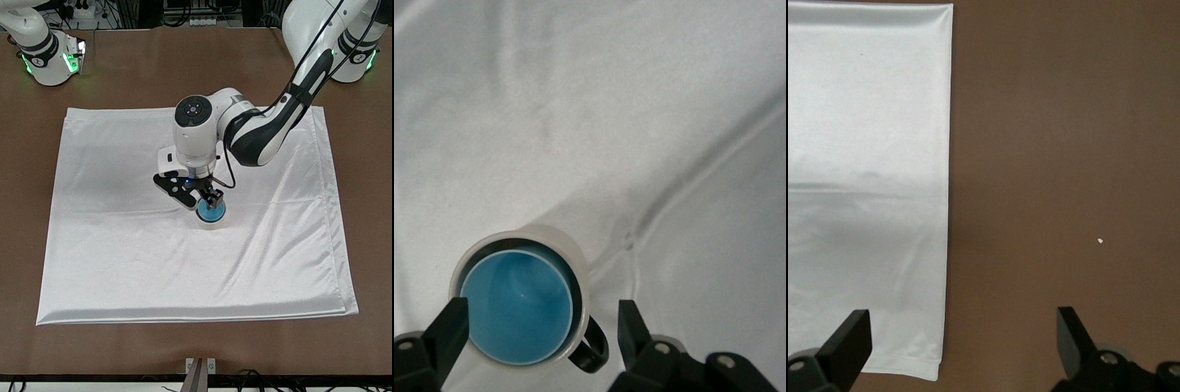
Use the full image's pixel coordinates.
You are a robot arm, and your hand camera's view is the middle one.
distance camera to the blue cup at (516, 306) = 234 millimeters
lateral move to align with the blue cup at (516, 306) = left: 24 millimeters
